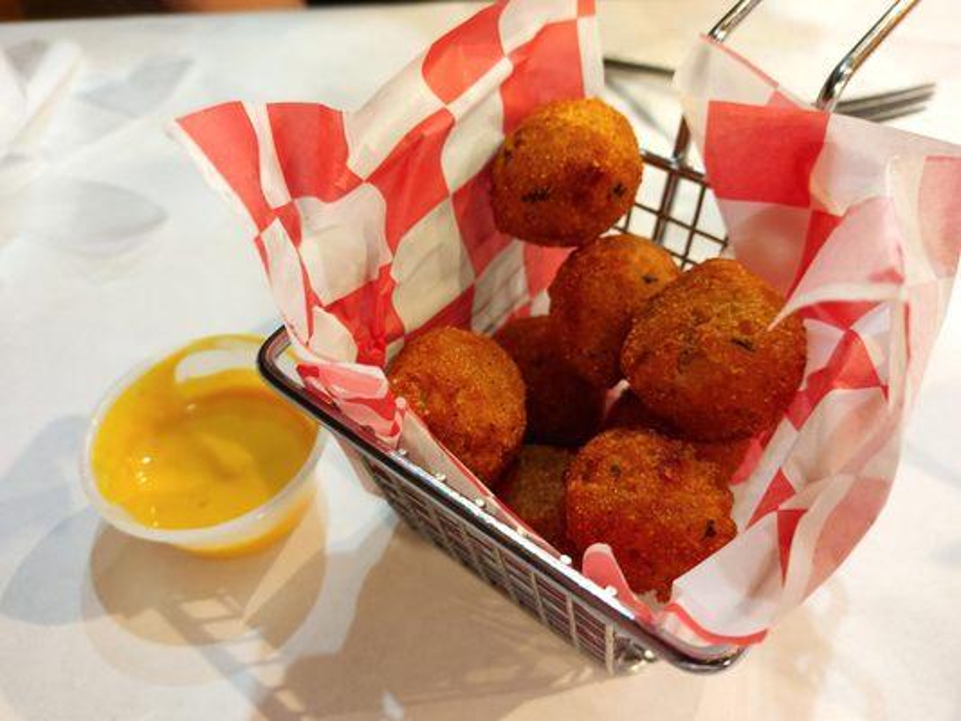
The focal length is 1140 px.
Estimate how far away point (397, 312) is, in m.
0.32
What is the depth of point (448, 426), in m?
0.29
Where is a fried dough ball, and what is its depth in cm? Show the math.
Position in the image: (714, 354)
Edges: (628, 336), (803, 372)
Size in pixels = √((803 − 628)² + (372 − 336)²) = 179 px
True size ≈ 4.5 cm
Depth = focal length × true size ÷ size in pixels = 1140 × 4.5 ÷ 179 = 28.7 cm
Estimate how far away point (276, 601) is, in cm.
31.6
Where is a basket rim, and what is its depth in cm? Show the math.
Position in the image: (494, 525)
Edges: (256, 363), (725, 669)
Size in pixels = √((725 − 256)² + (669 − 363)²) = 560 px
True size ≈ 11.8 cm
Depth = focal length × true size ÷ size in pixels = 1140 × 11.8 ÷ 560 = 24.0 cm
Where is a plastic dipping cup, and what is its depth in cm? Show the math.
Position in the image: (231, 529)
Edges: (157, 359), (251, 552)
Size in pixels = √((251 − 157)² + (552 − 359)²) = 215 px
True size ≈ 6.0 cm
Depth = focal length × true size ÷ size in pixels = 1140 × 6.0 ÷ 215 = 31.8 cm
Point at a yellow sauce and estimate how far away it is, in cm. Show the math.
Position in the image: (197, 446)
Edges: (91, 460), (316, 429)
Size in pixels = √((316 − 91)² + (460 − 429)²) = 227 px
True size ≈ 6.6 cm
Depth = focal length × true size ÷ size in pixels = 1140 × 6.6 ÷ 227 = 33.1 cm
